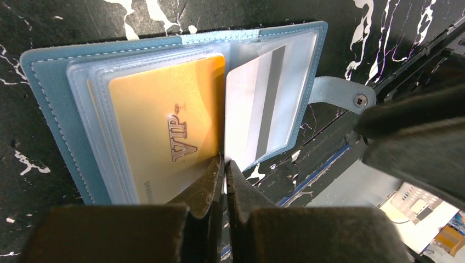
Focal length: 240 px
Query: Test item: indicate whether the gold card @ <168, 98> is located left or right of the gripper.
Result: Left
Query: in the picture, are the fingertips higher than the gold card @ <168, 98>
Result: No
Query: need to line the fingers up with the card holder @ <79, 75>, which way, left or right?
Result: Left
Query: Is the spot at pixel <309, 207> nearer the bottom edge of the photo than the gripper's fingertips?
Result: Yes
